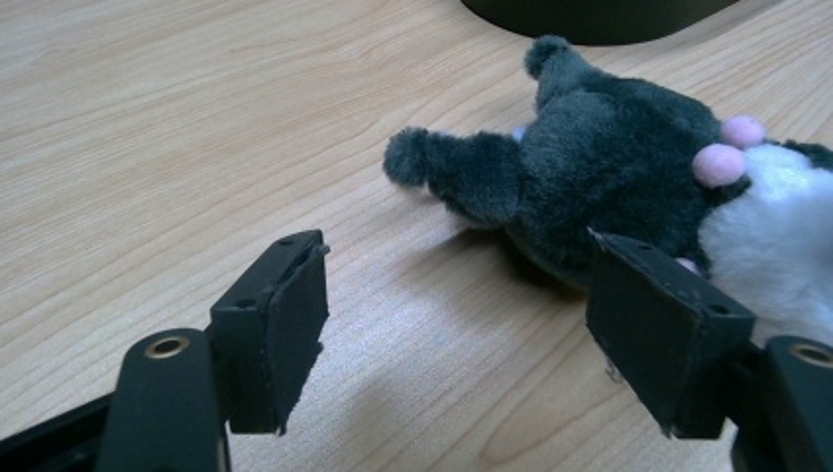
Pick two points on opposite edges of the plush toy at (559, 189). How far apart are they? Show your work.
Physical size ≈ 6.0 cm
Opposite edges: (530, 259), (610, 74)
Size in pixels = √((610 - 530)² + (259 - 74)²) = 202 px
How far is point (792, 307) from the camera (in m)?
0.09
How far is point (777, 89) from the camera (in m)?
0.19
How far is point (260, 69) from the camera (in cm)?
21.5
